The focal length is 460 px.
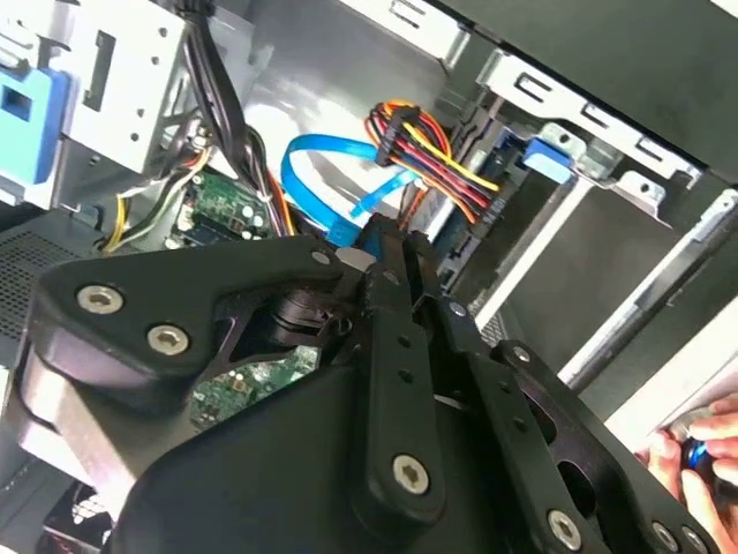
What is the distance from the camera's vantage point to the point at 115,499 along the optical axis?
6.2 centimetres

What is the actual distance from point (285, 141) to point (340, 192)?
2.14 inches

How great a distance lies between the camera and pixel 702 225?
16.1 cm

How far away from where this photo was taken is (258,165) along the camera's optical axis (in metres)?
0.264

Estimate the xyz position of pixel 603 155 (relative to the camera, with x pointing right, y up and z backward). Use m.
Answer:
(0.087, 0.044, -0.167)

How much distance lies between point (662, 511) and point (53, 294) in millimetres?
108

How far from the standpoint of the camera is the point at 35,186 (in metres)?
0.190

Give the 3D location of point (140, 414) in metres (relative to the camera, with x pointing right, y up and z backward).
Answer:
(-0.033, -0.021, -0.067)

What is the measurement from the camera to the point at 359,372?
8.3 cm

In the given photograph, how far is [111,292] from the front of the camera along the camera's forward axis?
7.1 centimetres

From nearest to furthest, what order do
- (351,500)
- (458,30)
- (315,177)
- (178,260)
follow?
(351,500) → (178,260) → (458,30) → (315,177)

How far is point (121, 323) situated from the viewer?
6.7cm

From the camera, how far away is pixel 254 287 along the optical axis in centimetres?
9.2

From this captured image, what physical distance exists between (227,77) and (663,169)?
177 mm

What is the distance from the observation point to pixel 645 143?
5.95 inches

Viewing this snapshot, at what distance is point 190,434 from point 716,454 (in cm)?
43.6

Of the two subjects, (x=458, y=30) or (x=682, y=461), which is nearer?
(x=458, y=30)

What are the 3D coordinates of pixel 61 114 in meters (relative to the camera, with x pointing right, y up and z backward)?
(-0.118, 0.062, -0.175)

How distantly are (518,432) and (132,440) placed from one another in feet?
0.205

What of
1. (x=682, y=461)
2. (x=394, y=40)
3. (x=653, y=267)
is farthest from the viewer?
(x=682, y=461)

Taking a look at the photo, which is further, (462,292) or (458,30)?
(462,292)

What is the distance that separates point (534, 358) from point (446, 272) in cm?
8.1
